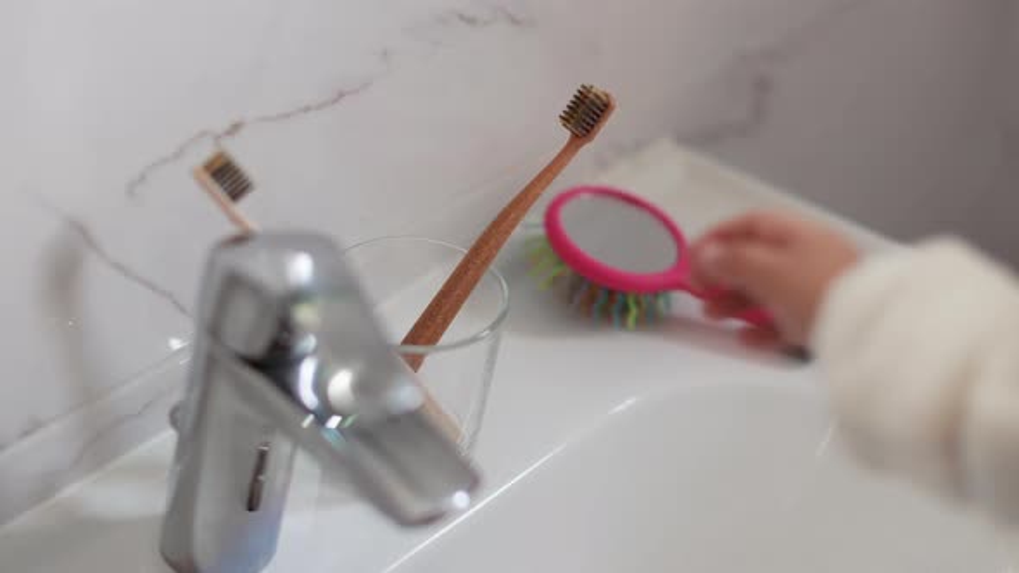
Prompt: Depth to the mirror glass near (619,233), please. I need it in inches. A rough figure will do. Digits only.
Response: 35

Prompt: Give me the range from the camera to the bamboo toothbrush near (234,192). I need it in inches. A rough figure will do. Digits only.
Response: 25

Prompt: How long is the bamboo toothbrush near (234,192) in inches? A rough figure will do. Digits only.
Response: 6

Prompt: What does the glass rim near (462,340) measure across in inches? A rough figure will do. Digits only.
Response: 3

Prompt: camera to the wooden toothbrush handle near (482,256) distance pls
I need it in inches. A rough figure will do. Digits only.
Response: 30

